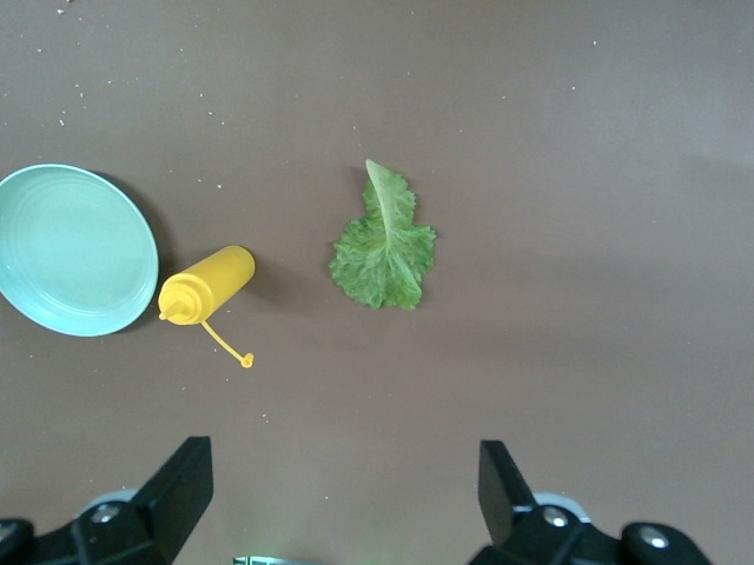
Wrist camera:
State whether the gripper appears to the left or right of the yellow squeeze bottle in the photo.
A) left
B) right
B
The yellow squeeze bottle is fixed in place; which horizontal direction should the green lettuce leaf be shifted to reach it?
A) left
B) right
A
Say the robot moves its gripper 49 cm forward in the direction it's pointing. Would the fingertips end up past where they'd be level with the yellow squeeze bottle?
A) No
B) Yes
B
